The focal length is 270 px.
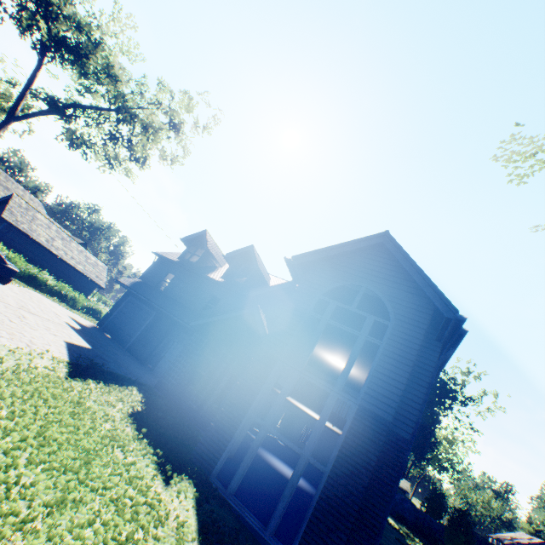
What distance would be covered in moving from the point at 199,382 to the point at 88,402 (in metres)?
5.16

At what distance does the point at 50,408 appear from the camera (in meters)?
6.44

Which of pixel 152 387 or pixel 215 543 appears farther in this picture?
pixel 152 387

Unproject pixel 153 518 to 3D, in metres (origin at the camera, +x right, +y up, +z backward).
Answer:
(-2.20, -4.54, -5.04)

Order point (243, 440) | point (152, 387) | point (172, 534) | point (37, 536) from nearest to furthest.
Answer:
point (37, 536) → point (172, 534) → point (152, 387) → point (243, 440)

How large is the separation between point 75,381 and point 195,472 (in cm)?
480

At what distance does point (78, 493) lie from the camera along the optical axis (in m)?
4.43

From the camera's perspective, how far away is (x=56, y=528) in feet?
12.4

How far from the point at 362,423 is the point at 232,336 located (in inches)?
313

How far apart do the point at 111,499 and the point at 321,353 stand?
49.1ft

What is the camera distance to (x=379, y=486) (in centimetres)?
688

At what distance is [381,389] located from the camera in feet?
23.3

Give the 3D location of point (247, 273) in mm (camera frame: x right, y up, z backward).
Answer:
(-2005, -102, -21750)

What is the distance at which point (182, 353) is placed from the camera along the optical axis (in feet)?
45.0

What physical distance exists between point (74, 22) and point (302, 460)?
25.4 m

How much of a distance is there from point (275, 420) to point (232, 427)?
22739 mm

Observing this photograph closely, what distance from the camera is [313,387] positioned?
26156mm

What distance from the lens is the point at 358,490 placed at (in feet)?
19.9

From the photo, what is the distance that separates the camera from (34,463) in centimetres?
451

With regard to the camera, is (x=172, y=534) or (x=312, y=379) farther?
(x=312, y=379)

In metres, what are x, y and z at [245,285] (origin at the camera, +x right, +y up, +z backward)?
(-1.86, -0.91, -18.88)

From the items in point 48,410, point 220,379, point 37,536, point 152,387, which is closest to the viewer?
point 37,536
